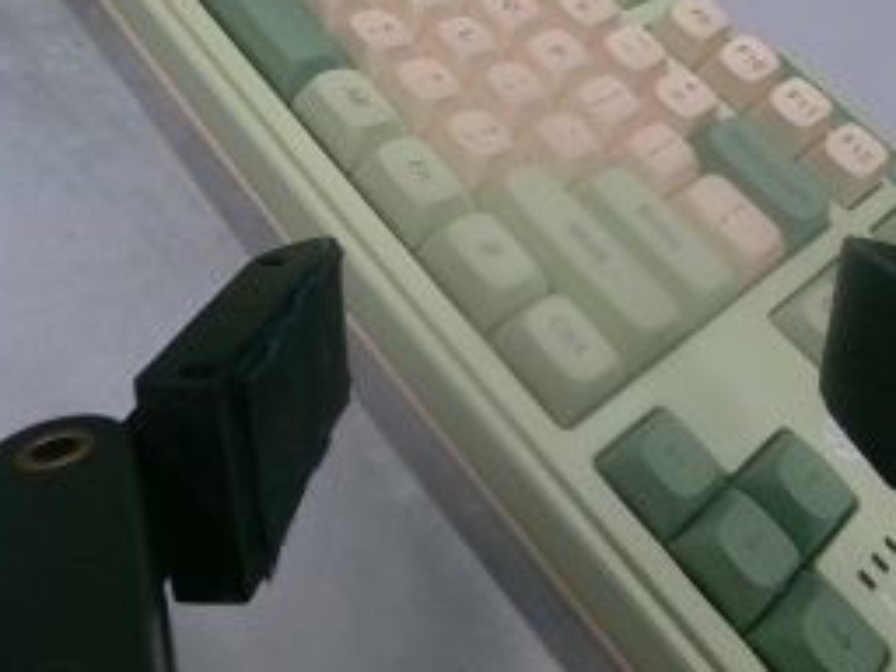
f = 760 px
Q: To start with the rightmost of the two items in the image, which should the arm pick up, the green space bar or the Ctrl key located at column 561, row 358?
A: The Ctrl key
Q: Which half of the photo would a careless crop have to discard to lose the green space bar, right or left?
A: Left
Q: If paint floods the photo upward from the bottom, does the Ctrl key located at column 561, row 358 stay clear of it longer than the green space bar?
A: No
Q: If this photo were printed as a transparency, would the keyboard located at column 586, row 176 appear on the left or right when viewed face-up?
A: Right
